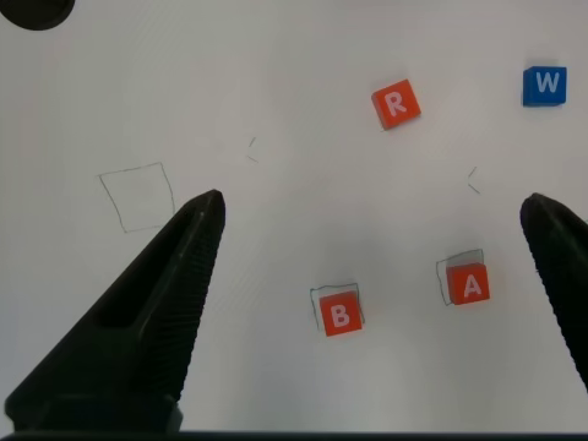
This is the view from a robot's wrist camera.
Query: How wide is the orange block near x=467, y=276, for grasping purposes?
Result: 3.3 cm
